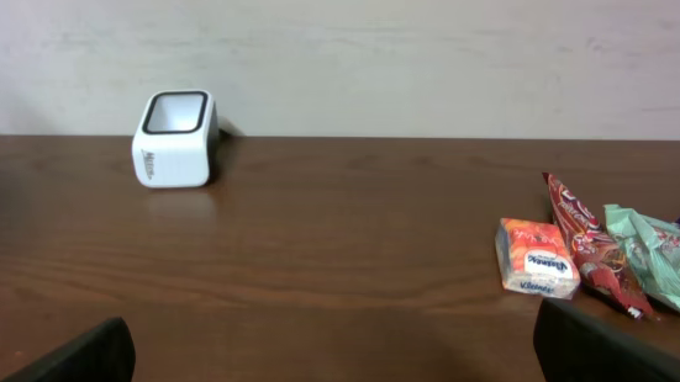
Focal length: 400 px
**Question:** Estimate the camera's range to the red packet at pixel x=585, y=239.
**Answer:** Roughly 37.6 cm.

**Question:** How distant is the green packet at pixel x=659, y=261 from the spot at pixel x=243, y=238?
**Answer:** Roughly 34.6 cm.

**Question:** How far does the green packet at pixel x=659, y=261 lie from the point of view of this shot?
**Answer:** Roughly 30.4 cm.

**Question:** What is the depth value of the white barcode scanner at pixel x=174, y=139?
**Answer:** Roughly 45.7 cm.

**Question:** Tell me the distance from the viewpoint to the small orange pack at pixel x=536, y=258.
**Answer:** Roughly 33.2 cm.

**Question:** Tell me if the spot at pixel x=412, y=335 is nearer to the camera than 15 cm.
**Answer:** No.

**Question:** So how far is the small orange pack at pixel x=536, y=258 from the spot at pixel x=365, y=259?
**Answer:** Roughly 14.2 cm.

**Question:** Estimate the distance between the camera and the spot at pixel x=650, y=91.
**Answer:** Roughly 57.7 cm.

